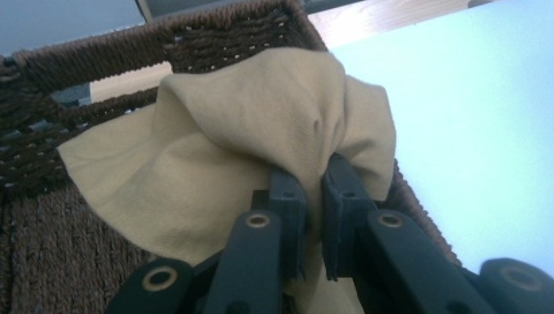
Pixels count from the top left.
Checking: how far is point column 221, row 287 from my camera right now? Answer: It's 0.052 m away.
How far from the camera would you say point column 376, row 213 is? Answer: 0.074 m, roughly.
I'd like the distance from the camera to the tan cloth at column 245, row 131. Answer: The camera is 0.092 m from the tan cloth at column 245, row 131.
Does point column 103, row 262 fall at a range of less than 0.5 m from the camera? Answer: Yes.
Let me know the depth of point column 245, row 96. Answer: 0.093 m.
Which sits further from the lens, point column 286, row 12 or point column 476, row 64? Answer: I'd go with point column 476, row 64.
